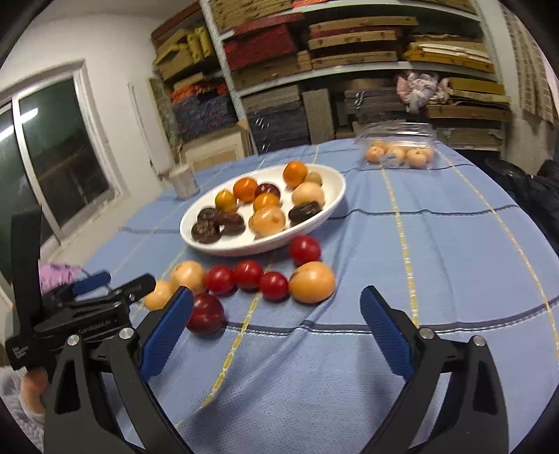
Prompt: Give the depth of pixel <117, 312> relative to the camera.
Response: around 10.6 cm

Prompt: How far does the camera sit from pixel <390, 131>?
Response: around 37.0 cm

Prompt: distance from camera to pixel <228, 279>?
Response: around 21.0 cm

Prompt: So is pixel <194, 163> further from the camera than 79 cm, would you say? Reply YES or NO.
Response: YES

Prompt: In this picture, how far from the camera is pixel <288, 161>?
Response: around 55.2 cm

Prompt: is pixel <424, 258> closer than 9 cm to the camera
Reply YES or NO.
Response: NO

